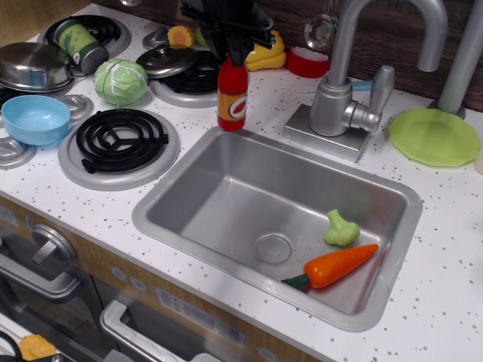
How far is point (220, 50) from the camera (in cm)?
47.6
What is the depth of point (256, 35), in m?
0.427
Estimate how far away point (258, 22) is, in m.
0.410
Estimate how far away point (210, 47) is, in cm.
46.6
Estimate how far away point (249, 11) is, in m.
0.415
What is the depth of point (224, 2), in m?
0.391
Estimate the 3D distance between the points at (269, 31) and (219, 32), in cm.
7.0
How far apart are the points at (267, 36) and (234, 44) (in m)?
0.035
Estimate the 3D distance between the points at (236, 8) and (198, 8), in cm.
3.8
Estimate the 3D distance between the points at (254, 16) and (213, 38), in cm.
5.6
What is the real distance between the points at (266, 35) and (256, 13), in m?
0.021
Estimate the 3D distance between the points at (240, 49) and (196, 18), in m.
0.055
